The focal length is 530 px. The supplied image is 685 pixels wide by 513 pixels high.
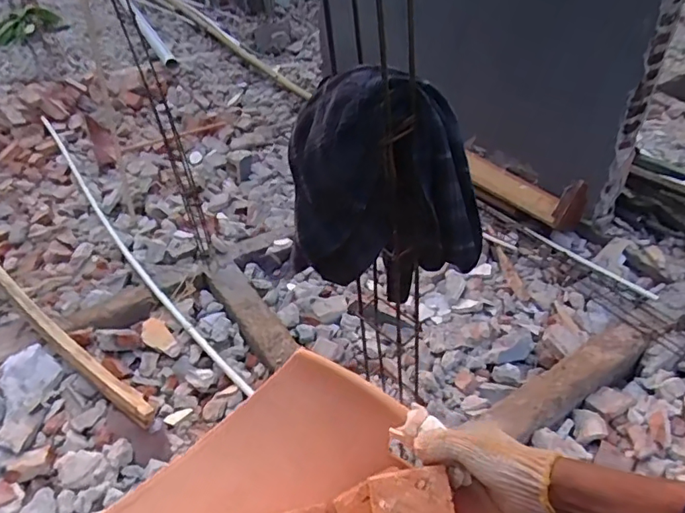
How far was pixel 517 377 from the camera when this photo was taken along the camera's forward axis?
1.682m

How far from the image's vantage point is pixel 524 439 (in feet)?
4.908

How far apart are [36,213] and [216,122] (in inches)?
37.19

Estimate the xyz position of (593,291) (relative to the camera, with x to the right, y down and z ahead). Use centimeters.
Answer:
(87.3, 12.3, 180.0)

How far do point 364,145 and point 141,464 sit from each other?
127.7 centimetres

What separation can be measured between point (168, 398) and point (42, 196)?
1.275 m

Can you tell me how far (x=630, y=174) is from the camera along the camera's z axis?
6.087 feet

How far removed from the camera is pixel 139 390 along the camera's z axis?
5.504 feet

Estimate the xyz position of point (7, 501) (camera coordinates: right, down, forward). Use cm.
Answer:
(-86.9, 63.8, 141.3)

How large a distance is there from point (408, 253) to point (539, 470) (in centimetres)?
33.0

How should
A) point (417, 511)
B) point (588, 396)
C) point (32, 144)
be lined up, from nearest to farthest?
point (417, 511) → point (588, 396) → point (32, 144)

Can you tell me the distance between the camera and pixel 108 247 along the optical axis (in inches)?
86.07

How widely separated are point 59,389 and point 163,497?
129.6 cm

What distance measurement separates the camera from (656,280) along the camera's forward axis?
176.3cm

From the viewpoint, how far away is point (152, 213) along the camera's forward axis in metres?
2.291

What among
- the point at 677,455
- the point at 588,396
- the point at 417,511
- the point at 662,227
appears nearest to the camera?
the point at 417,511

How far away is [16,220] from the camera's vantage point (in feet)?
7.503

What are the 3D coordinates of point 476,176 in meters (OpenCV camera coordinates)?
(0.576, -0.344, 2.234)

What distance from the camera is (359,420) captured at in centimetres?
60.0

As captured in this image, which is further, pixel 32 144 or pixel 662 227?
pixel 32 144

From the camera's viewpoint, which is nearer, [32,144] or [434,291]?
[434,291]

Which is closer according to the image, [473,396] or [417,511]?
[417,511]

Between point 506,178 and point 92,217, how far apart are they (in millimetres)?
1725
